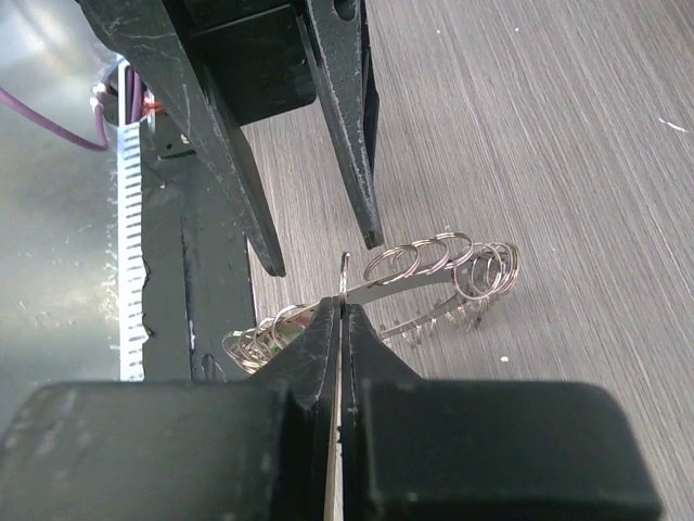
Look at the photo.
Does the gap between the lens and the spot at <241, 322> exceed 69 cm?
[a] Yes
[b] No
b

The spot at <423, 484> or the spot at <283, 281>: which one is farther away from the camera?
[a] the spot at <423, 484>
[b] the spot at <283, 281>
b

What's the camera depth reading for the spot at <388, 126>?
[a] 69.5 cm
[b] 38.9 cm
b

